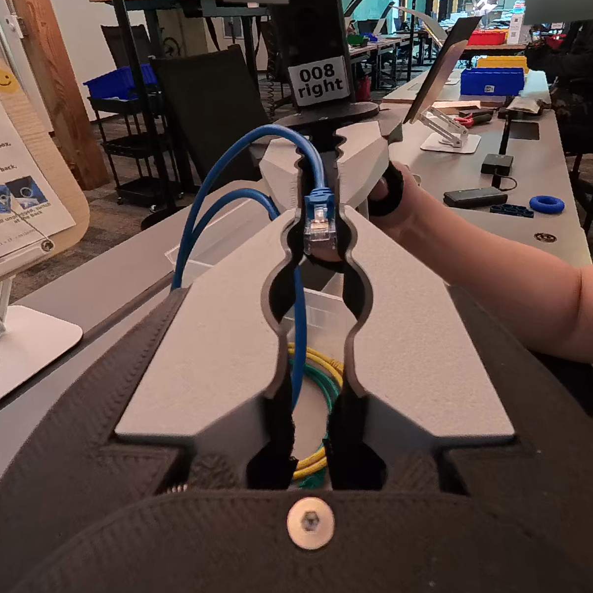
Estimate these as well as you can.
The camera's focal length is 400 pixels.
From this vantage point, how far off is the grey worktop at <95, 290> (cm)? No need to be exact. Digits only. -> 61
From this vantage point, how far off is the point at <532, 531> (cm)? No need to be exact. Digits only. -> 5
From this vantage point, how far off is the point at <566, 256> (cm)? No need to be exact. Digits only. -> 60
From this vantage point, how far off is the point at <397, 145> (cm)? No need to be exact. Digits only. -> 124
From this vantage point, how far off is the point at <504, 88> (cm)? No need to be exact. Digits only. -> 172
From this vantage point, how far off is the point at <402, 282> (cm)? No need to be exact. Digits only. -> 10
